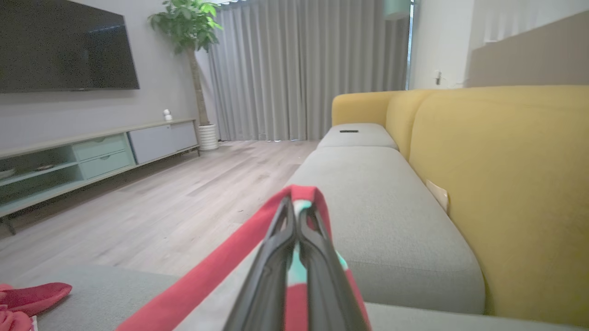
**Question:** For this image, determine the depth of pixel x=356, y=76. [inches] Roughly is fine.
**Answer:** ~128 inches

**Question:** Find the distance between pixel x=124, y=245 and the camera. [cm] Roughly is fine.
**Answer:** ~119 centimeters

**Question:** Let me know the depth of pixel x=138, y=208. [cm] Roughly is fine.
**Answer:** ~162 centimeters

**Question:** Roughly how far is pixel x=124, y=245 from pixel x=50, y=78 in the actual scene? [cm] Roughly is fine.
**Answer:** ~157 centimeters

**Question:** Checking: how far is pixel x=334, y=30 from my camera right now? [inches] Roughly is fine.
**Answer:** ~122 inches

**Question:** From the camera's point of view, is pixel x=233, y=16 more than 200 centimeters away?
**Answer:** yes

